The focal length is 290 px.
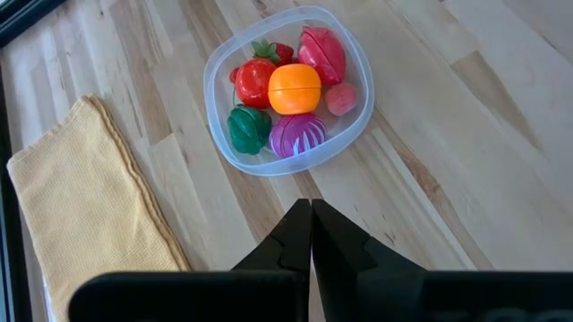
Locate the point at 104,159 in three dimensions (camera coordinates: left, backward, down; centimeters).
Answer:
(23.0, -35.8, -0.6)

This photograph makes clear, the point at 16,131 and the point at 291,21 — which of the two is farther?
the point at 16,131

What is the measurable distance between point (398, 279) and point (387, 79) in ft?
0.901

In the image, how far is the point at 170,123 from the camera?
1.136ft

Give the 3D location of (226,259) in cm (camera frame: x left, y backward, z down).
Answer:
(6.2, -29.1, 9.6)

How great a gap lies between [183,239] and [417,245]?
0.231 metres

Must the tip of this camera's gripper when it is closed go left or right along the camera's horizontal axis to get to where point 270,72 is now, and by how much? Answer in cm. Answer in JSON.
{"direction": "left", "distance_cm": 2.8}

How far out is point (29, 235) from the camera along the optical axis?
0.375 m

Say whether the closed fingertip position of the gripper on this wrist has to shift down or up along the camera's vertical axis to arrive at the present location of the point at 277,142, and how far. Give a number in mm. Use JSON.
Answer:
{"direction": "up", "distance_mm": 40}

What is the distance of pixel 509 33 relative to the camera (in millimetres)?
263

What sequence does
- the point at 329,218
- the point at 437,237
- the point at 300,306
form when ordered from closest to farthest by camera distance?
the point at 300,306 → the point at 329,218 → the point at 437,237

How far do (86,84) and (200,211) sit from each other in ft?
0.874

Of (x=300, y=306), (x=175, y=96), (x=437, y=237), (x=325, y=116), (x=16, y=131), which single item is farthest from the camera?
(x=16, y=131)

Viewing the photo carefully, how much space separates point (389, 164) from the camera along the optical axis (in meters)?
0.269

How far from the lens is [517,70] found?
0.837 feet

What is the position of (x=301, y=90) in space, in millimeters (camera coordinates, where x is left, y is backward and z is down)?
(-12, -271, -68)

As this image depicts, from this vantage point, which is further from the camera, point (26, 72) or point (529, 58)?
point (26, 72)

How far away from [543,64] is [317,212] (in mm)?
284

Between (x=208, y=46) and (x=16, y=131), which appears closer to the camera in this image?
(x=208, y=46)

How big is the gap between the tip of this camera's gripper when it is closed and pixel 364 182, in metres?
0.173

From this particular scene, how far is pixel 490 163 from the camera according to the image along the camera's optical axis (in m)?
0.246

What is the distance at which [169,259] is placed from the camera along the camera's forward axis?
298 millimetres

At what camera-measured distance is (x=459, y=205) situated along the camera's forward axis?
0.246 m

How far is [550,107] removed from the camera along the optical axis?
0.242m

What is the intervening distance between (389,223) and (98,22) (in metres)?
0.481

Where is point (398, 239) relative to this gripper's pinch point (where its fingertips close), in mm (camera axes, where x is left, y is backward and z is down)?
(-86, -144, 47)

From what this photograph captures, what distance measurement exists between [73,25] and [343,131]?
1.463ft
